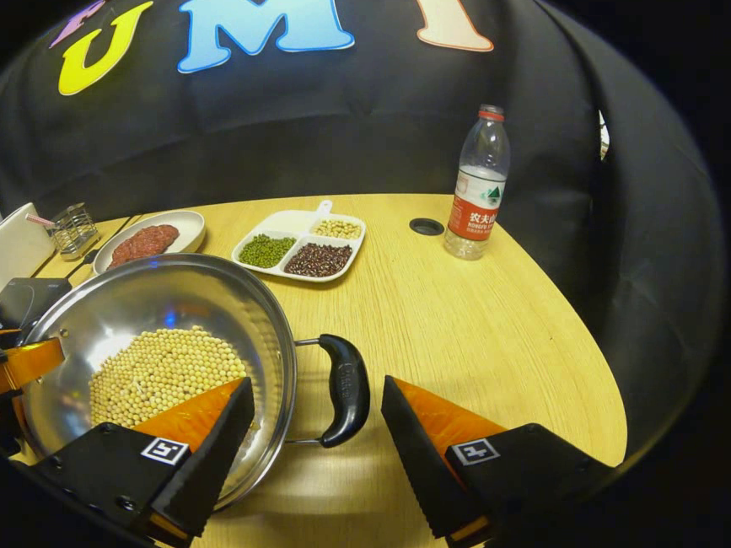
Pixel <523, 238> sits 66 cm from the camera.
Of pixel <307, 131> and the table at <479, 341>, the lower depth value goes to the table at <479, 341>.
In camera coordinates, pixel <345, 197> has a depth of 54 cm.
